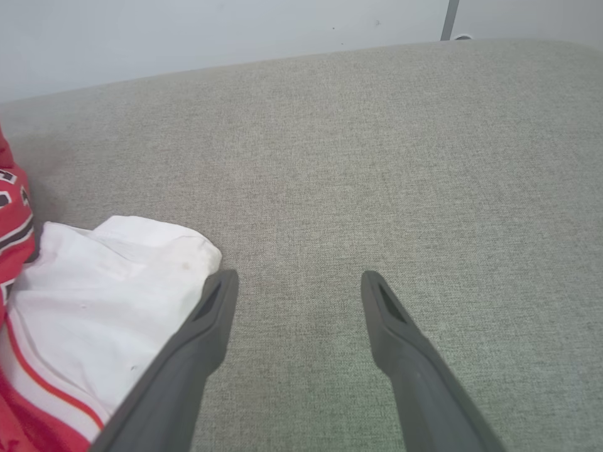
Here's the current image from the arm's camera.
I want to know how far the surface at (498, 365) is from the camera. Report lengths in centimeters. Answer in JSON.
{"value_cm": 14.4}
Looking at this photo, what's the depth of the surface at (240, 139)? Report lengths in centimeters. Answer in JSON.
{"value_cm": 23.8}
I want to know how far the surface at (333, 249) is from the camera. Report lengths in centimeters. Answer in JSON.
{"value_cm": 17.9}
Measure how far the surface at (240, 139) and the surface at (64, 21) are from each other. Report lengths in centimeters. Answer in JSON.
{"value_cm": 41.7}
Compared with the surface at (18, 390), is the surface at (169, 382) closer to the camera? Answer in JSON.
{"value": true}
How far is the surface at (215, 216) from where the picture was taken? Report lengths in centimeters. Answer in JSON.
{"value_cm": 19.8}
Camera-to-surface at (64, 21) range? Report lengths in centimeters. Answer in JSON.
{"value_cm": 42.1}
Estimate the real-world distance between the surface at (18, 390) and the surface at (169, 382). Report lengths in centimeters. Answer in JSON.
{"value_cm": 14.0}
